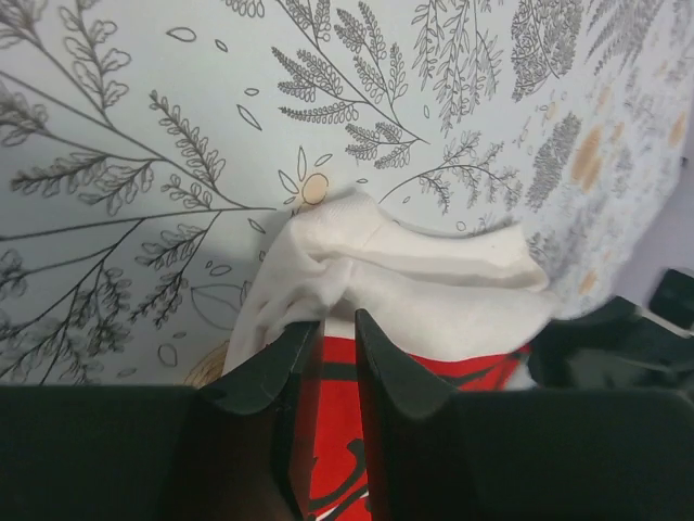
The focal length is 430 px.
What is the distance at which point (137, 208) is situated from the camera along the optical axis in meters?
0.096

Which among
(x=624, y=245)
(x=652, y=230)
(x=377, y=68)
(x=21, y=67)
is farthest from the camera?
(x=652, y=230)

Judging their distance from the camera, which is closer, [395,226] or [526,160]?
[395,226]

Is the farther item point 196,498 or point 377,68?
point 377,68

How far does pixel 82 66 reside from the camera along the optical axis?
77 millimetres

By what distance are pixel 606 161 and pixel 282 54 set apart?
0.337m

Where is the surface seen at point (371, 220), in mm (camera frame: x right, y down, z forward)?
(12, -15, 151)

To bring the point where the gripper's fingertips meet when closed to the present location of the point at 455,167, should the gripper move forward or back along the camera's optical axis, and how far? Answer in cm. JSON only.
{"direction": "forward", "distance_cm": 3.4}

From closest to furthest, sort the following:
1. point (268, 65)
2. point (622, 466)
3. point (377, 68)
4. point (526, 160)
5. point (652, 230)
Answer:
1. point (622, 466)
2. point (268, 65)
3. point (377, 68)
4. point (526, 160)
5. point (652, 230)

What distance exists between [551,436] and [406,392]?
0.150 feet

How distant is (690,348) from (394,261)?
0.262m

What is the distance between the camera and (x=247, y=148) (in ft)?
0.356

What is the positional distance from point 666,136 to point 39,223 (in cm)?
58.3

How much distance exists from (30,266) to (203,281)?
4.1 centimetres

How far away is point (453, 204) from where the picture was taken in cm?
19.7

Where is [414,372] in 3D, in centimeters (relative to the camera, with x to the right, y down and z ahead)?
(1.6, 2.2, 8.7)

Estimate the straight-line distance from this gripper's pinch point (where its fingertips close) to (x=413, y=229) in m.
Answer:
0.057

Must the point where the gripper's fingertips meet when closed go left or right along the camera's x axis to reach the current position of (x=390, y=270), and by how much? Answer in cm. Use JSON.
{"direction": "right", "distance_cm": 2.2}

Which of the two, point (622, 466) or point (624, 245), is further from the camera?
point (624, 245)

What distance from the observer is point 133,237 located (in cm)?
9.8

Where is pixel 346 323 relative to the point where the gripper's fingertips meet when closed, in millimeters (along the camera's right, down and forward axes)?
(4, 4, 7)

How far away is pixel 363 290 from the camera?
152mm

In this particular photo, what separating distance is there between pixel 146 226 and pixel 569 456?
95 mm

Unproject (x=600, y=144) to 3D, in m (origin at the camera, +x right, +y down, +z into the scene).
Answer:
(0.195, -0.089, 0.313)

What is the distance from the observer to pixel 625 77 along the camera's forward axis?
0.286m

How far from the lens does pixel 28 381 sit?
3.76 inches

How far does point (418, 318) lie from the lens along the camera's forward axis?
0.173 m
